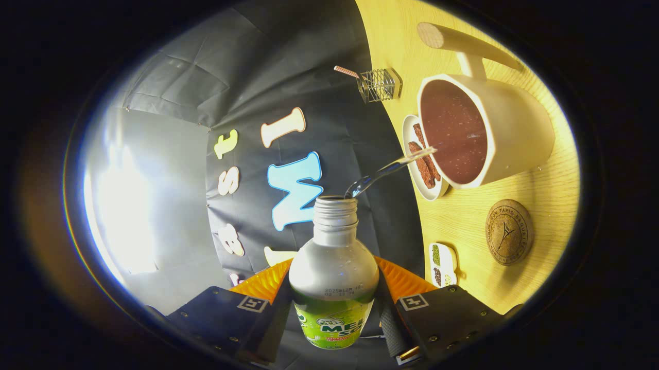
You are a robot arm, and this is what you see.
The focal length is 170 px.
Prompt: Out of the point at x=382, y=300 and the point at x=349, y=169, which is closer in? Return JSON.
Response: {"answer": "point at x=382, y=300"}

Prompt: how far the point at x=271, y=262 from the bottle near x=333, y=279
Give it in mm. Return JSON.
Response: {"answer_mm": 833}

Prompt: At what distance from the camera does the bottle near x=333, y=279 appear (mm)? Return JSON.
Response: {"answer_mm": 87}

